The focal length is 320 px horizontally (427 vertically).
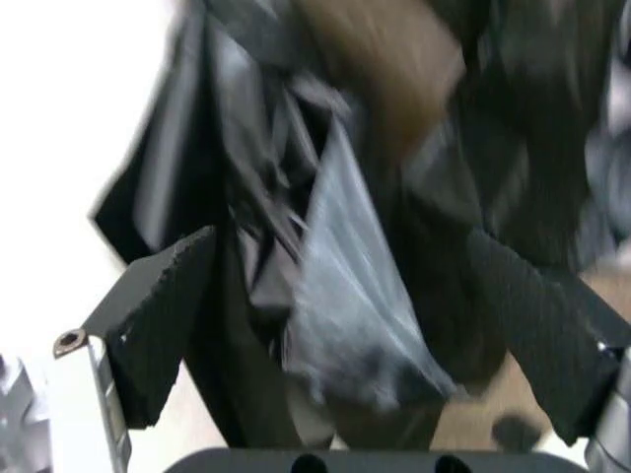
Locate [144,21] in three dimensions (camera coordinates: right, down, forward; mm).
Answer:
(-130, -124, 240)

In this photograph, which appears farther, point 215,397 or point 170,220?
point 215,397

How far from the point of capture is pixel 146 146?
220 mm

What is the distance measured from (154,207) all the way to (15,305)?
87 millimetres

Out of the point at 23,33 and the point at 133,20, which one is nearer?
the point at 23,33

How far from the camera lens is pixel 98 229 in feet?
0.676

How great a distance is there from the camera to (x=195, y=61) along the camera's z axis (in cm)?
23.3

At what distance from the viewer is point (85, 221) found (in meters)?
0.208

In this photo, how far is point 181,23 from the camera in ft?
0.820

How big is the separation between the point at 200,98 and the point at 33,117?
9.9 cm

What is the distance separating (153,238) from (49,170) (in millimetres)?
74

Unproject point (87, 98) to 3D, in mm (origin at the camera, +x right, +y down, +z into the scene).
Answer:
(-153, -71, 212)

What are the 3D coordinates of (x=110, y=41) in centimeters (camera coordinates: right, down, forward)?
(-14.5, -10.5, 22.3)

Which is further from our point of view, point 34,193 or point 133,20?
point 133,20

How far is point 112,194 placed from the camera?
208 mm

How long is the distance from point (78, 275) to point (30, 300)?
2.5 centimetres

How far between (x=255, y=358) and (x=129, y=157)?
14.4cm

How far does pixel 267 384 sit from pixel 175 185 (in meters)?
0.135

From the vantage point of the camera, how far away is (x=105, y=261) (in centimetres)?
21.5

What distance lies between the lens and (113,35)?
22.5 cm

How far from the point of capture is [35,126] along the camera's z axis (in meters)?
0.193
